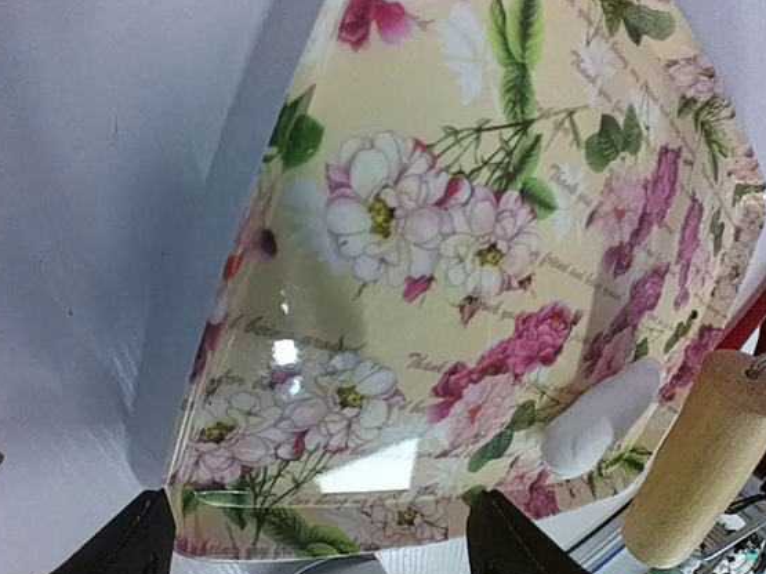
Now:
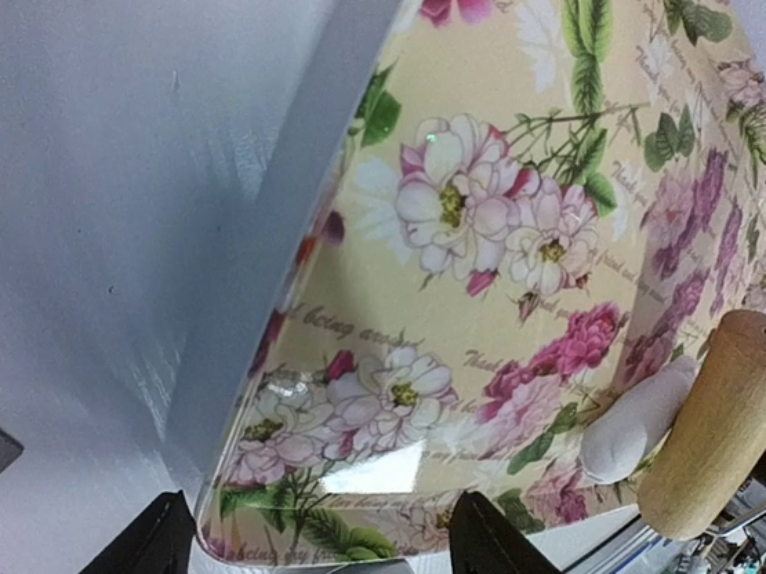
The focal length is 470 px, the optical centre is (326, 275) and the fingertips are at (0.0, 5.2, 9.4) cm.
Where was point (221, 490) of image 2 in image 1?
[182, 489]
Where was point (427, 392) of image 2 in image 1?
[373, 394]
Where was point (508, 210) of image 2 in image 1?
[440, 219]
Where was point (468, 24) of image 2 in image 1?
[388, 45]
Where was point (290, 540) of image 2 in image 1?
[251, 536]
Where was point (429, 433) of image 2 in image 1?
[381, 433]
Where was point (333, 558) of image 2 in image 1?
[293, 553]
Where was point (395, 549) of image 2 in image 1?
[356, 546]
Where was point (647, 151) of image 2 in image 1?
[589, 152]
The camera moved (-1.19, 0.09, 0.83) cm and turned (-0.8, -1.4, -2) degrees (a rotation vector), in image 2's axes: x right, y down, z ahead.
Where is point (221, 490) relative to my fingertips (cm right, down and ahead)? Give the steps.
Same point in image 1: (182, 489)
Lens distortion: too large to triangulate
Depth ~ 11.1 cm
Right of the camera ~ -2.7 cm
Down from the camera ~ 5.5 cm
Offset = (right, down, depth) - fingertips = (-2.7, 5.5, 11.1) - (0.0, 5.2, 9.4) = (-2.7, 0.3, 1.7) cm
Between the fingers? maybe
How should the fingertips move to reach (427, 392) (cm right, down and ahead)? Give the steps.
Same point in image 1: (373, 394)
Lens distortion: small
Without the rotation = (373, 394) rotated by (0.8, 1.4, 2) degrees = (380, 389)
Shift in x = 380 - 427 = -47 px
Pixels from centre = 380 - 326 = 54 px
Depth = (focal length * move right - pixels from centre * move ahead) / shift = (470 * (-1.19) - 54 * 0.83) / (-47) = (-559.3 - 44.82) / (-47) = -604.12 / (-47) = 12.9 cm
Right of the camera ~ 2.9 cm
Down from the camera ~ 3.3 cm
Offset = (right, down, depth) - fingertips = (2.9, 3.3, 12.9) - (0.0, 5.2, 9.4) = (2.9, -1.9, 3.5) cm
Between the fingers? no
